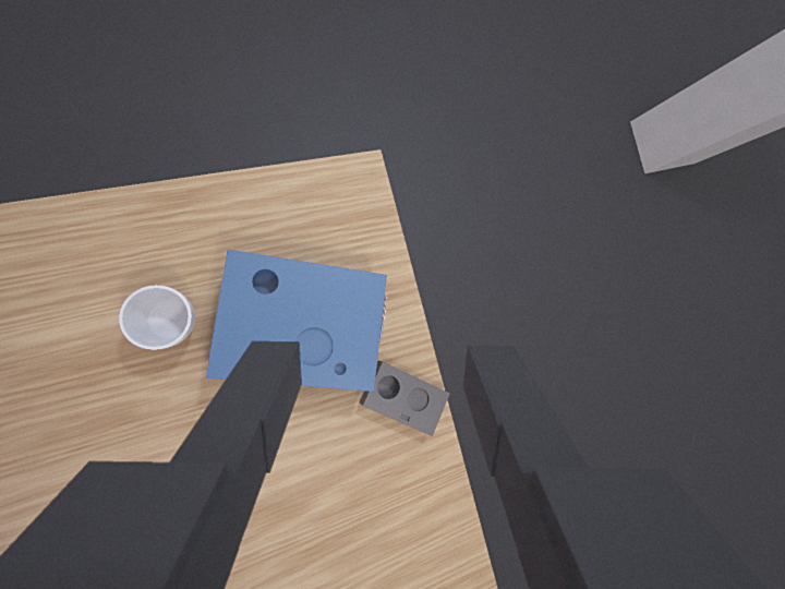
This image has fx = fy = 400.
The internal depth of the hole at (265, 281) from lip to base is 3.0 cm.
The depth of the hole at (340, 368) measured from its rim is 0.9 cm.
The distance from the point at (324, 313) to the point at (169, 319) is 17.4 cm.
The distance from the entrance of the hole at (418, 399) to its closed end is 0.5 cm.
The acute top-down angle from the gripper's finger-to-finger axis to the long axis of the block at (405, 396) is 24 degrees.
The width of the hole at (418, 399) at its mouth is 2.9 cm.
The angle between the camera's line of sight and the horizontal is 73 degrees.
